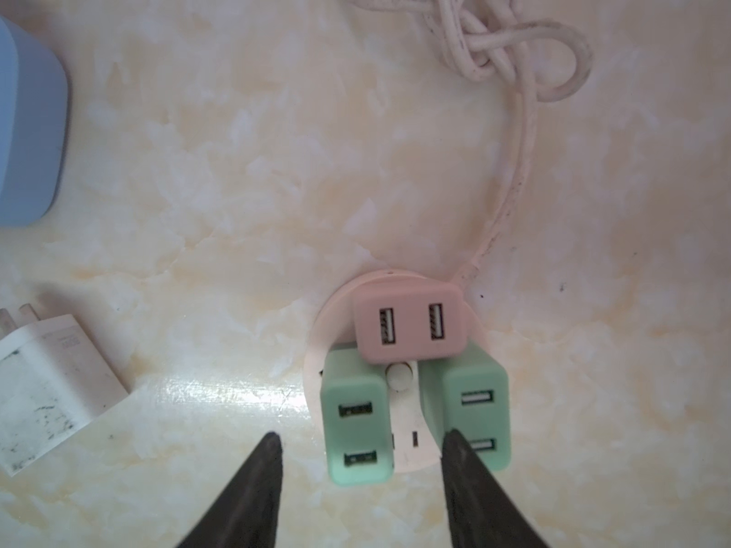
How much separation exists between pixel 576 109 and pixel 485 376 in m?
0.165

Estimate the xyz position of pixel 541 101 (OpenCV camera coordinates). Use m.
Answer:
(0.099, -0.091, 0.176)

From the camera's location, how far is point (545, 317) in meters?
0.193

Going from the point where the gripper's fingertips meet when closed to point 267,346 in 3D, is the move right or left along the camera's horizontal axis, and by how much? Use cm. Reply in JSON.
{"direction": "left", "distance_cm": 5.8}

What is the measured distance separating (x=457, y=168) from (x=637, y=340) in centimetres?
15.4

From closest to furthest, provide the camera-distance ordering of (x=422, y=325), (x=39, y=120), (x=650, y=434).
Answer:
(x=422, y=325), (x=39, y=120), (x=650, y=434)

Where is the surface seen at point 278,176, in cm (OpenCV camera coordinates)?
(-5.1, -5.3, 17.8)

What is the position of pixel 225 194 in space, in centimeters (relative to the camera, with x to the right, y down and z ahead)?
(-8.1, -4.3, 17.7)

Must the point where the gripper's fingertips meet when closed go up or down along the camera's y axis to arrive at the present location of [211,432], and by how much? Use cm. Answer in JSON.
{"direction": "down", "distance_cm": 4.0}

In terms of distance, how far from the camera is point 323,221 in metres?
0.181

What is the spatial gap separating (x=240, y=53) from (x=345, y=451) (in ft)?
0.648

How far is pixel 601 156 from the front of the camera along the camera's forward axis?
188mm

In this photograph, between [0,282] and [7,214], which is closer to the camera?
[7,214]

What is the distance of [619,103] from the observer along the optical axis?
186 millimetres

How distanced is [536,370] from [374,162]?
157 millimetres

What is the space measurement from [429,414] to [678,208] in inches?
7.79

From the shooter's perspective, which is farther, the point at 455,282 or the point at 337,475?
the point at 455,282

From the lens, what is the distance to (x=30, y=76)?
14.3cm

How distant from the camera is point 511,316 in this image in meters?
0.192

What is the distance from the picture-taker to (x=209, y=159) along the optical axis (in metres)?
0.175

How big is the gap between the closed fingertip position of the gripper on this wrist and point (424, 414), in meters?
0.064

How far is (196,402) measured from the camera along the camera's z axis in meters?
0.185

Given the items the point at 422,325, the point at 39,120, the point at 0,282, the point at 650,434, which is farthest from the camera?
the point at 650,434

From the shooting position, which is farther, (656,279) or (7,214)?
(656,279)

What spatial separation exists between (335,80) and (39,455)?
0.791 feet

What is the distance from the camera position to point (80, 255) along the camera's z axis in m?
0.174

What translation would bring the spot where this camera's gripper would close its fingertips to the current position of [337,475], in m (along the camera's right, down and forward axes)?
(-0.009, 0.020, 0.021)
